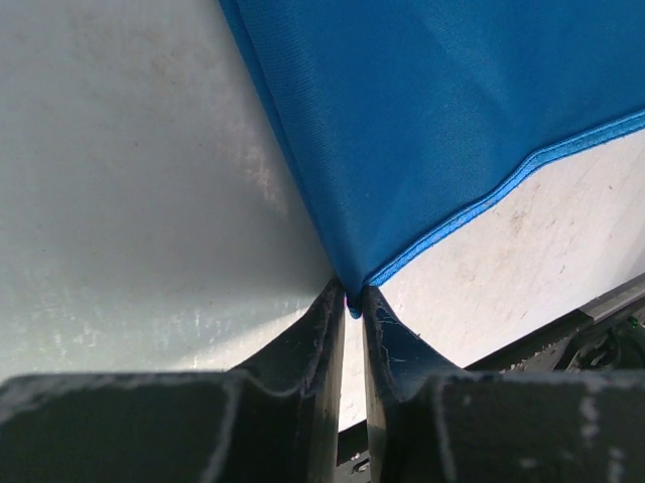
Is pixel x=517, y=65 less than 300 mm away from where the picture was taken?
yes
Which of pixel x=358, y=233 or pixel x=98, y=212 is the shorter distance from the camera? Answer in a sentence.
Pixel x=98, y=212 is closer.
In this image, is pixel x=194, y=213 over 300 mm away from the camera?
no
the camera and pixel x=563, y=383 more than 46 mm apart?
no
